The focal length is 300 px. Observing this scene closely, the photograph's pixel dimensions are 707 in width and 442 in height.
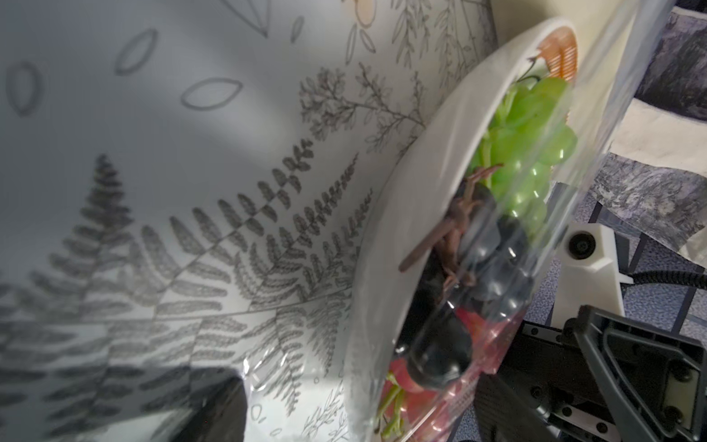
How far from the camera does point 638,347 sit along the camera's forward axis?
0.154 meters

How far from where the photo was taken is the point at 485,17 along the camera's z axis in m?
0.139

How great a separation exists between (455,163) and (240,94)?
5.0 centimetres

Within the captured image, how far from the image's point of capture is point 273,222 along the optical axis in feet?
0.278

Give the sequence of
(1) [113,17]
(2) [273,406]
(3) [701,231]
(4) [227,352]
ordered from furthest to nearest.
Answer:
(3) [701,231]
(2) [273,406]
(4) [227,352]
(1) [113,17]

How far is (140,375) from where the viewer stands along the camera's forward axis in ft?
0.231

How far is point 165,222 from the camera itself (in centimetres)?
6.3

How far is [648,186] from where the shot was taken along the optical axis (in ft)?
1.505

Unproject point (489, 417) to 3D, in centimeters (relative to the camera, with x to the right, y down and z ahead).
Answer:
(3.8, 5.1, 8.5)

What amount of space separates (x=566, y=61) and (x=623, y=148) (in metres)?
0.412

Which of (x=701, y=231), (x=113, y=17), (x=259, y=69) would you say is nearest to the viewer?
(x=113, y=17)

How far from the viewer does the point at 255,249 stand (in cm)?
8.3

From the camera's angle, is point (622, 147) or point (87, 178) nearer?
point (87, 178)

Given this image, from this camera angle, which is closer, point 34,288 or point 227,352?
point 34,288

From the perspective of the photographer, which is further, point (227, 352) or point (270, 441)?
point (270, 441)

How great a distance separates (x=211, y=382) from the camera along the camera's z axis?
0.289 ft

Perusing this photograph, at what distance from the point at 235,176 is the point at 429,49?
0.087 metres

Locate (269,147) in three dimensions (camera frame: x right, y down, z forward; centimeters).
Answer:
(-2.0, -1.7, 7.5)

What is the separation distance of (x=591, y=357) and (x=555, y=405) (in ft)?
0.289

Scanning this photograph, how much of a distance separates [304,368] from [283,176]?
0.258 feet

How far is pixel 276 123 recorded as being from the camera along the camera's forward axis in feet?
0.244

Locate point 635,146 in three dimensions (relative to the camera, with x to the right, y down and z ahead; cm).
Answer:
(39.0, -9.7, 41.4)

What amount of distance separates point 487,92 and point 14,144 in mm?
89
